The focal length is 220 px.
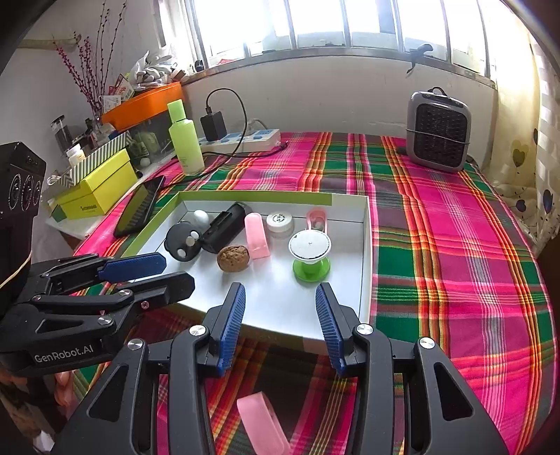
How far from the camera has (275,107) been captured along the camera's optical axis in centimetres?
53.2

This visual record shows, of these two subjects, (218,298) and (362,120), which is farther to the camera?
(362,120)

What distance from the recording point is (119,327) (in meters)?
0.070

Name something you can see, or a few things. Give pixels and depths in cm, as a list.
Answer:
- plaid cloth [455, 245]: 17.7 cm

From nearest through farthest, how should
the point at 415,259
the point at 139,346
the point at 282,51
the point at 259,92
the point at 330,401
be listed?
the point at 139,346, the point at 330,401, the point at 415,259, the point at 282,51, the point at 259,92

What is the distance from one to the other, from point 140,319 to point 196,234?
0.112m

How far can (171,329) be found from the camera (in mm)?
164

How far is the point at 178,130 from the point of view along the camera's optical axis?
33.3 centimetres

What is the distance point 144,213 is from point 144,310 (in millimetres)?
264

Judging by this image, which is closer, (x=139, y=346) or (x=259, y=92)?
(x=139, y=346)

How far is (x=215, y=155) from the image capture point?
1.474 feet

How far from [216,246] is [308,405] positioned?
16.9 cm

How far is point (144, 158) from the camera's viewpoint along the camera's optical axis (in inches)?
20.94

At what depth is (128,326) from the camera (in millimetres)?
79

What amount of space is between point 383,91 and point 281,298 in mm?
545

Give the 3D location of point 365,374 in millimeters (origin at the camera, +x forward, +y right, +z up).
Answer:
(56, 29, -46)

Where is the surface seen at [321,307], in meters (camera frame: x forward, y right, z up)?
(0.107, 0.023, -0.038)

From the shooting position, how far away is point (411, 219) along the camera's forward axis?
0.216 metres
